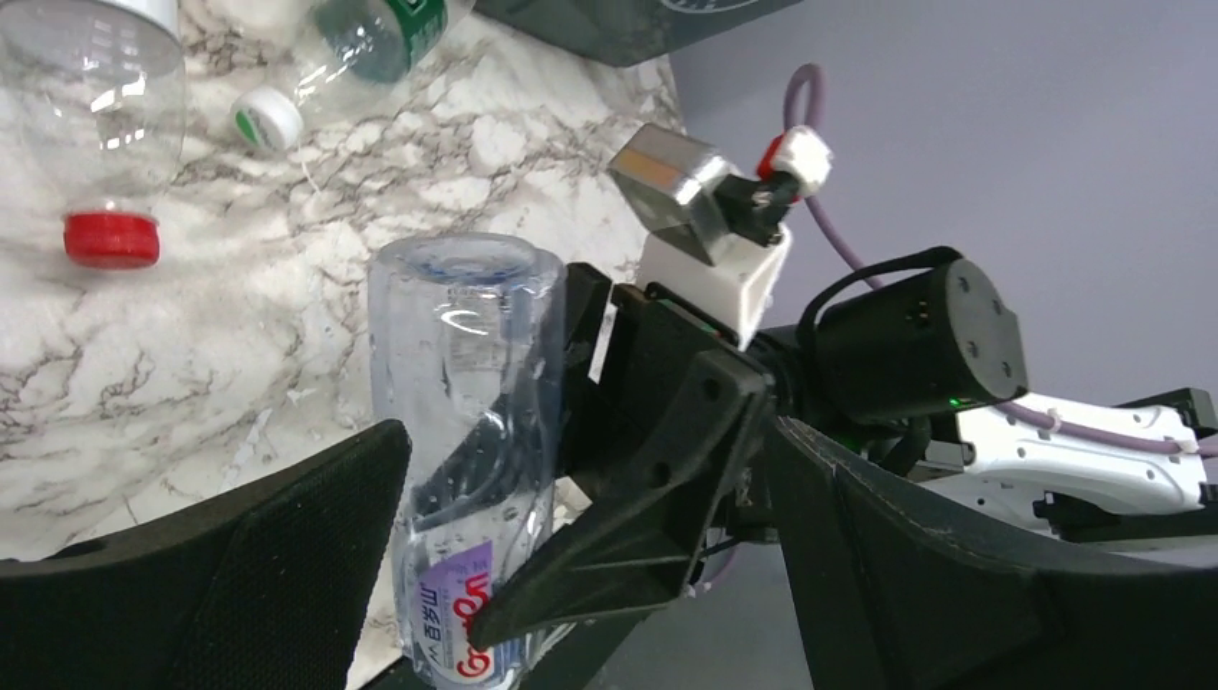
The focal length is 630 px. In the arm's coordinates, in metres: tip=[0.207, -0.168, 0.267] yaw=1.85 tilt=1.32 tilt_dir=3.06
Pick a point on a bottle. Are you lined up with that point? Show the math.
Bottle: at (467, 301)
Spot straight below the gripper: (450, 444)
Error right in the image ≈ -0.014 m, ignoring height (the point only appears right of the landing spot because of the viewpoint)
Error up in the image ≈ 0.034 m
Image right, in the arm's axes = (cos(yaw), sin(yaw)) = (cos(1.85), sin(1.85)) = (-0.276, 0.961)
Image up, in the arm's axes = (-sin(yaw), cos(yaw)) = (-0.961, -0.276)
Move = error right × image right + error up × image up = -0.014 × (-0.276, 0.961) + 0.034 × (-0.961, -0.276) = (-0.029, -0.023) m
New position = tip + move = (0.207, -0.168) + (-0.029, -0.023) = (0.178, -0.191) m
Distance to move = √((-0.029)² + (-0.023)²) = 0.037 m
Lined up (within 0.02 m)? 0.037 ≥ 0.02, so no
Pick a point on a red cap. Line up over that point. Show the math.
Red cap: at (112, 243)
Spot straight below the gripper: (450, 444)
Error right in the image ≈ -0.048 m
Error up in the image ≈ 0.092 m
Image right, in the arm's axes = (cos(yaw), sin(yaw)) = (cos(1.85), sin(1.85)) = (-0.276, 0.961)
Image up, in the arm's axes = (-sin(yaw), cos(yaw)) = (-0.961, -0.276)
Move = error right × image right + error up × image up = -0.048 × (-0.276, 0.961) + 0.092 × (-0.961, -0.276) = (-0.075, -0.072) m
New position = tip + move = (0.207, -0.168) + (-0.075, -0.072) = (0.132, -0.240) m
Distance to move = √((-0.075)² + (-0.072)²) = 0.104 m
Lined up before moving (within 0.02 m)? 0.104 ≥ 0.02, so no
